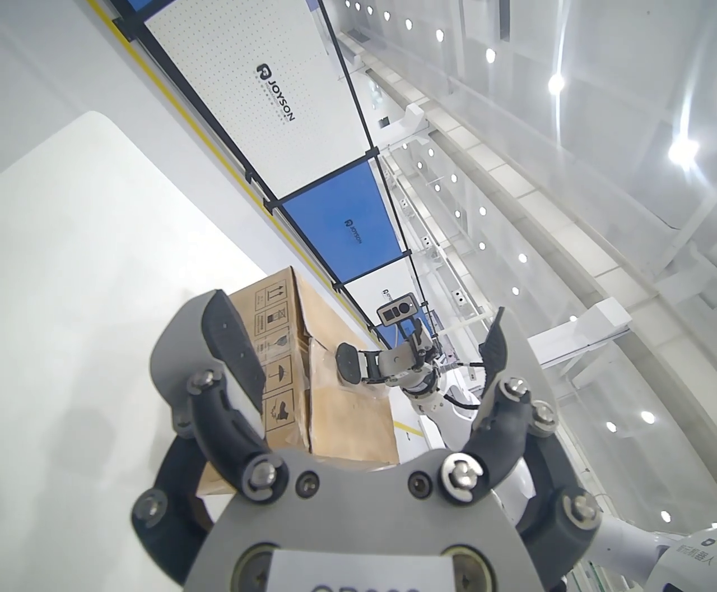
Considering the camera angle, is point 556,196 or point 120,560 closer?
point 120,560

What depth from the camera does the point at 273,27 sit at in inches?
61.55

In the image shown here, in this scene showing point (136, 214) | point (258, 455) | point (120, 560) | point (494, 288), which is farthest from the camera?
point (494, 288)

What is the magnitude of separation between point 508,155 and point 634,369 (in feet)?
16.055

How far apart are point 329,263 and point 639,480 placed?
22.029 ft

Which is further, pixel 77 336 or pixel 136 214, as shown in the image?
pixel 136 214

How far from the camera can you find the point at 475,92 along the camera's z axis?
5.831 meters

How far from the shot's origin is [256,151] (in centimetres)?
214.2

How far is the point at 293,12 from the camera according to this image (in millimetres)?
1522

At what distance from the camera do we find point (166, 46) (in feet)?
5.015

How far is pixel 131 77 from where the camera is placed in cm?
137.9

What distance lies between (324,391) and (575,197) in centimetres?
633.7

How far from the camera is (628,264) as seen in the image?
14.333 ft

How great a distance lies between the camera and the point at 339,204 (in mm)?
2708

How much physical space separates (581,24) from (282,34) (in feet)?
14.369

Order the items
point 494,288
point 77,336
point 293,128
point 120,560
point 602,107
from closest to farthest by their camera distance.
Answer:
point 120,560
point 77,336
point 293,128
point 602,107
point 494,288

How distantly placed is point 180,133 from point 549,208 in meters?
6.083

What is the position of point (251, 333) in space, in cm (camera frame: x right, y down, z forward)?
(-14.0, 4.6, 32.9)

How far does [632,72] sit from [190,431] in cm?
541.7

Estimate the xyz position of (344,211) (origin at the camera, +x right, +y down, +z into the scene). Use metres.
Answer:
(-0.215, -0.885, 2.769)

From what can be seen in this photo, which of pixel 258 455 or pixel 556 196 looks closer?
pixel 258 455

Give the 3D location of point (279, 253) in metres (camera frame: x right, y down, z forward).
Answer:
(-0.766, -0.383, 2.381)

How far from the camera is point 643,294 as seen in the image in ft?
13.577
